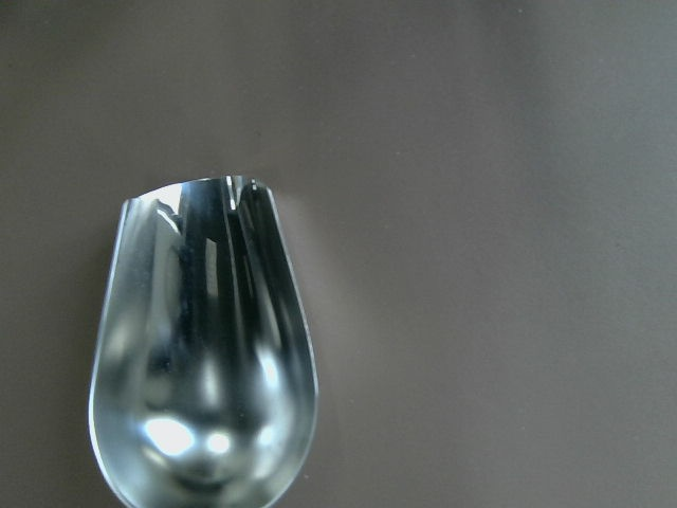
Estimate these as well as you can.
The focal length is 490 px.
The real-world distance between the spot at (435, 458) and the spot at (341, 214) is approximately 12.0 cm.
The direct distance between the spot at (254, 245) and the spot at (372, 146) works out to 7.2 cm.
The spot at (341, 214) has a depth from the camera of 23.0 cm.
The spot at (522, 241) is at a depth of 21.8 cm.
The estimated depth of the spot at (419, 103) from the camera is 22.5 cm.
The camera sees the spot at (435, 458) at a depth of 22.3 cm.
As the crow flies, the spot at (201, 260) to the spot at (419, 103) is 12.3 cm.
